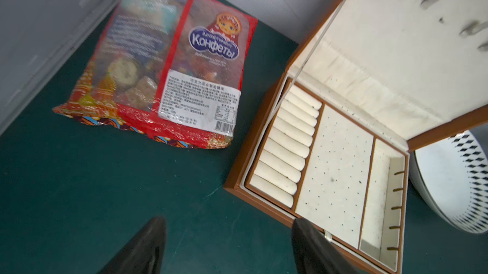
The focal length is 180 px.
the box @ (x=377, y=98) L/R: right
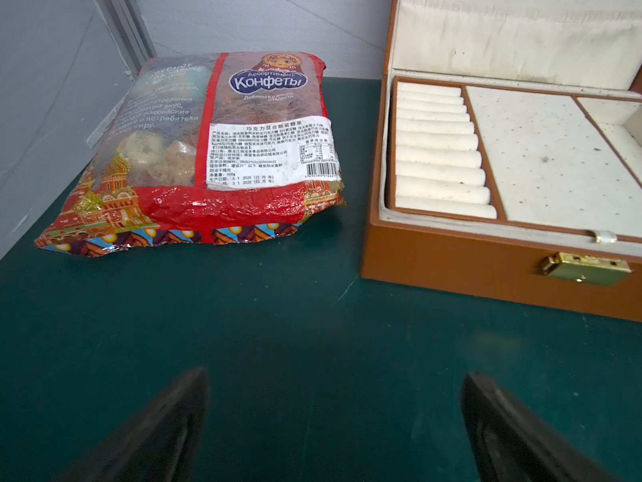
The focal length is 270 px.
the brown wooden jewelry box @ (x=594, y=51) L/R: right
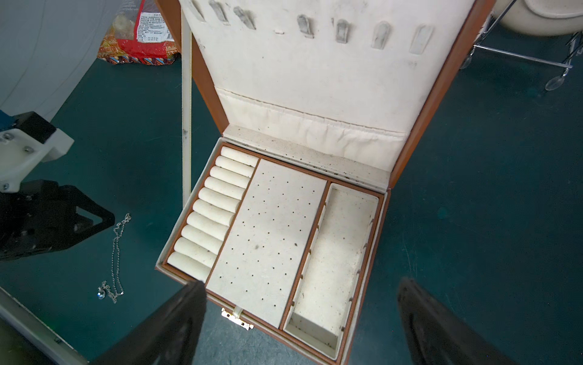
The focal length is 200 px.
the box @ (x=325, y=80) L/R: right
